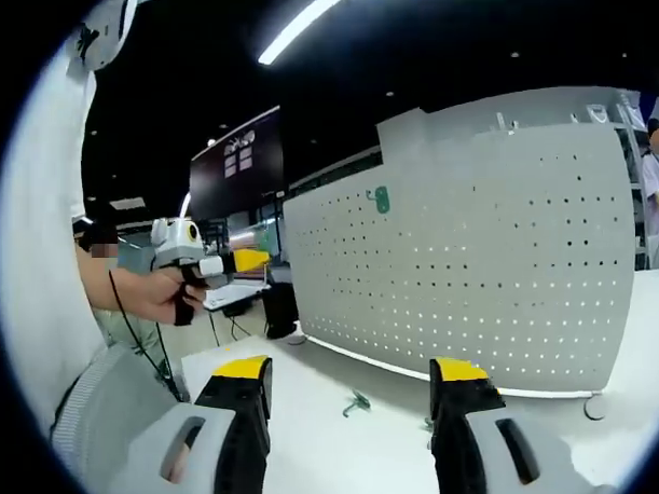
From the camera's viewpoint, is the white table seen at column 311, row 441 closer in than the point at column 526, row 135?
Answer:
No.
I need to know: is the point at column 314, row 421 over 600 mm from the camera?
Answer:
No.
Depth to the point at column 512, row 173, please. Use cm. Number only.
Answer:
20.6
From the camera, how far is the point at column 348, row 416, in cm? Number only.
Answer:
27.5
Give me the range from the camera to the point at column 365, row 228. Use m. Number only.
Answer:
0.403
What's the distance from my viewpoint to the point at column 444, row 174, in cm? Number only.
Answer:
28.0
